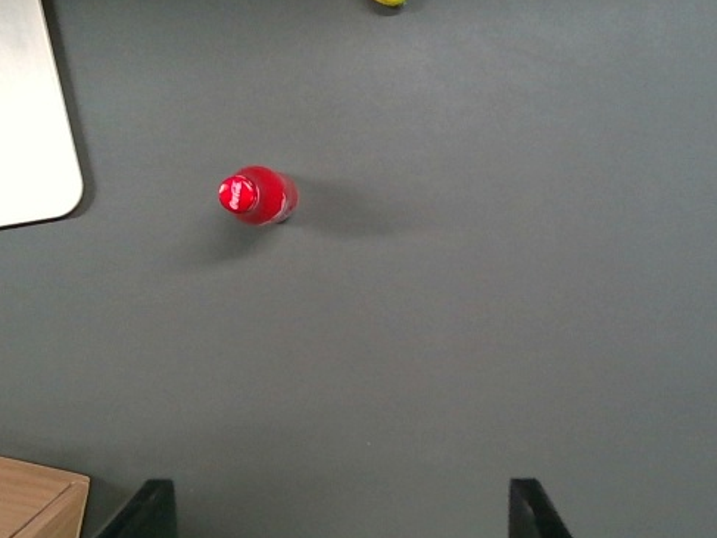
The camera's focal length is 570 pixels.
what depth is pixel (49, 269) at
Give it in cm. Roughly 62 cm.
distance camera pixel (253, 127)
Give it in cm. Roughly 61 cm.
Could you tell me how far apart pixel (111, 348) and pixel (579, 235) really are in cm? Roughly 54 cm.
